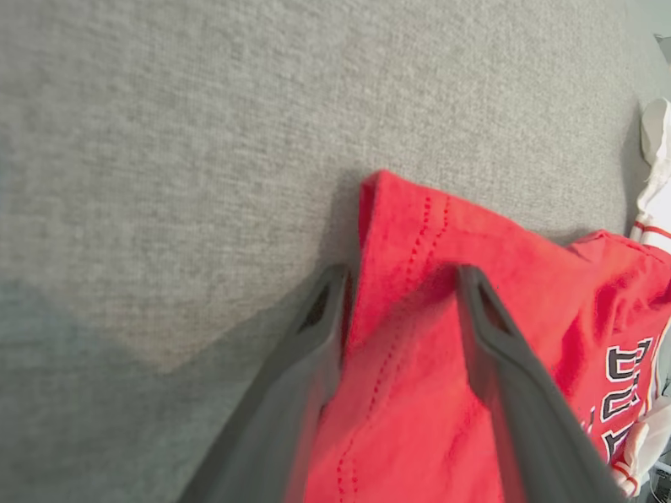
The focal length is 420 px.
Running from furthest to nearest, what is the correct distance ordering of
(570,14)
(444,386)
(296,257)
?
(570,14) > (444,386) > (296,257)

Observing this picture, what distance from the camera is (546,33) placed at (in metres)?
0.147

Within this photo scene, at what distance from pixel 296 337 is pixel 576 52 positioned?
175mm

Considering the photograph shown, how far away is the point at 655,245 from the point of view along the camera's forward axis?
0.222 m

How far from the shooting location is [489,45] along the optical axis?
12.2 centimetres

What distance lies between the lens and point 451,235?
0.108 metres

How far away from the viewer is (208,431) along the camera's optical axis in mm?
81

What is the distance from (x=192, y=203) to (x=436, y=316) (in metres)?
0.069

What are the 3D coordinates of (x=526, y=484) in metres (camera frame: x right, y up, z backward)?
(0.028, -0.035, -0.058)

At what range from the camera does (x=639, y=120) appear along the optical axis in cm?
23.8

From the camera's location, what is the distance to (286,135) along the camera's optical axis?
8.2cm

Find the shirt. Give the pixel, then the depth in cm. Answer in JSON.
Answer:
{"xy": [397, 404], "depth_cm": 10.9}

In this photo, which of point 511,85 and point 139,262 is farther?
point 511,85

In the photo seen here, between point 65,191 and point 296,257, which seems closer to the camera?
point 65,191

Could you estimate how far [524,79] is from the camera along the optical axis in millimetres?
137

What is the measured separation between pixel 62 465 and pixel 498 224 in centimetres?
11.3

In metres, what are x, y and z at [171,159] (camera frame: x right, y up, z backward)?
(-0.026, 0.015, -0.070)

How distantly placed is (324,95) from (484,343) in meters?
0.060
